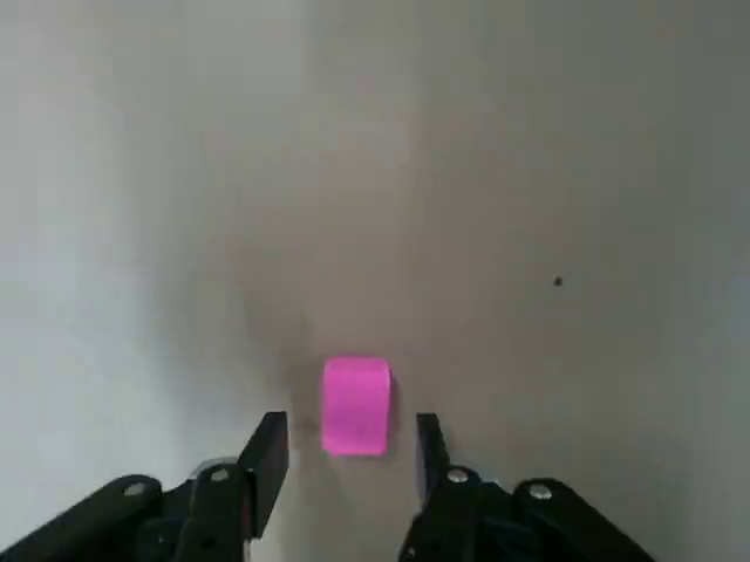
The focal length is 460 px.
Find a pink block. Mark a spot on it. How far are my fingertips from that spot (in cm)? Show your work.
Where the fingertips would meet: pixel (353, 434), depth ≈ 15.6 cm
Pink block: pixel (355, 381), depth ≈ 15.7 cm
Forward = object depth - fingertip depth = 15.7 - 15.6 = 0.1 cm
Right of the fingertips ≈ 0.1 cm
Down from the fingertips ≈ -1.8 cm
Straight-line distance = √(forward² + right² + down²) = √(0.1² + 0.1² + (-1.8)²) = 1.8 cm
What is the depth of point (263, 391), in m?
0.17
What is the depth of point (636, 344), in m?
0.17
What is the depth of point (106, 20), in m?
0.14
